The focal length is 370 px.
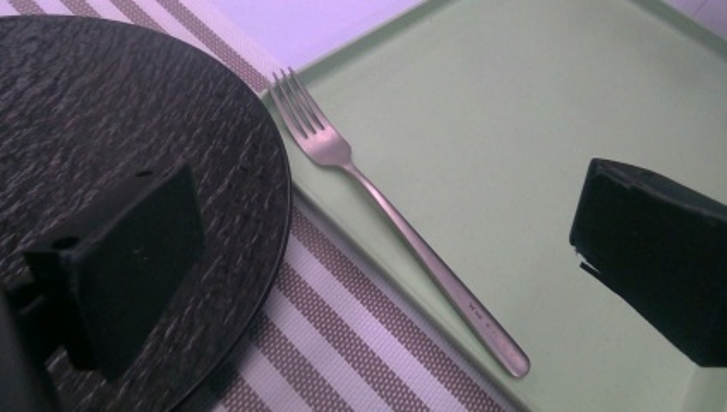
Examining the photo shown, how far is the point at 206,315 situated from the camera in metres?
0.14

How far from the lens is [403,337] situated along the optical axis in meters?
0.17

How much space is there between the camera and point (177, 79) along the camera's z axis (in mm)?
192

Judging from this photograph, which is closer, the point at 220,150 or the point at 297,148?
the point at 220,150

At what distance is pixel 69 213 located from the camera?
0.16 meters

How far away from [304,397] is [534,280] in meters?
0.13

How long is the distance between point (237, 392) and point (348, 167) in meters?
0.12

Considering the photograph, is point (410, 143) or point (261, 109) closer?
point (261, 109)

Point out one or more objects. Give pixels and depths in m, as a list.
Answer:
- fork [403,232]: 0.187 m
- plate [129,155]: 0.176 m
- green tray [515,110]: 0.249 m

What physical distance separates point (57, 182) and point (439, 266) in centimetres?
18.0

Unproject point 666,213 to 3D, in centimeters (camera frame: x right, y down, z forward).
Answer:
(5.5, 0.1, 6.8)

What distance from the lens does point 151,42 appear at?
0.641ft

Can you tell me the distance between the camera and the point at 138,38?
0.20m

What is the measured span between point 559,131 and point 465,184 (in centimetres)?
8.9

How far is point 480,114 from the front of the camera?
242mm

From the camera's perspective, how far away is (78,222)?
6.0cm

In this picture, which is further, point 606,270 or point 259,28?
point 259,28

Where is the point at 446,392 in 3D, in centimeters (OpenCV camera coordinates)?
(3.6, 8.1, 16.2)
